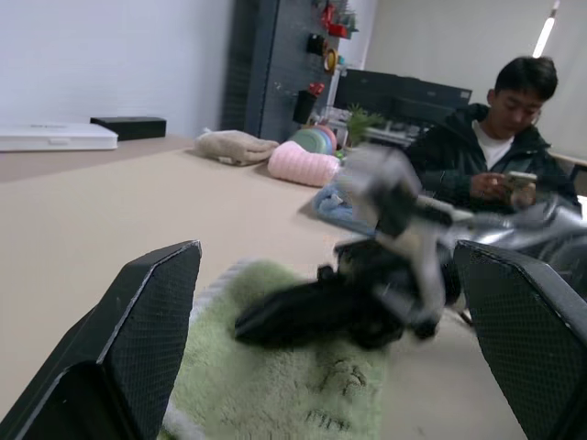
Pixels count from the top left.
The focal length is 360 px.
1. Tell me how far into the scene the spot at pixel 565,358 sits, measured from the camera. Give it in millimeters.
61 millimeters.
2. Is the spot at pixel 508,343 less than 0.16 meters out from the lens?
Yes.
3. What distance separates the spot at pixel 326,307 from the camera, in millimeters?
214 millimeters.
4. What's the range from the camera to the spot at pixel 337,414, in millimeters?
177 millimeters.
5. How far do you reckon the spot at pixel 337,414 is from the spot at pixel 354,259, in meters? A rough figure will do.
0.09 meters.
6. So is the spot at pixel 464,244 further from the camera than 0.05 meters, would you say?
Yes.
